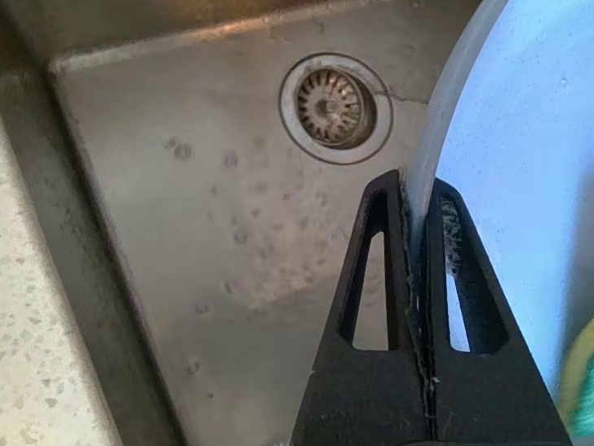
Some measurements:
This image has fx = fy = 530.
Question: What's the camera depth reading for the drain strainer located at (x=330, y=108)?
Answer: 21.2 inches.

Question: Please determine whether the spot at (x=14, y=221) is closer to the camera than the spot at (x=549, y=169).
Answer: No.

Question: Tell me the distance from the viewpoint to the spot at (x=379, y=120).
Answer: 21.6 inches.

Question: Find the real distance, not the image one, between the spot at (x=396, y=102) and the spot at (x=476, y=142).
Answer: 16.9 inches.

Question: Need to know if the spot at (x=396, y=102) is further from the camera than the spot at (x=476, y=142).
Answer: Yes.

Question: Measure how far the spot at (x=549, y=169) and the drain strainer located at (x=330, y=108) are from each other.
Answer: 15.4 inches.

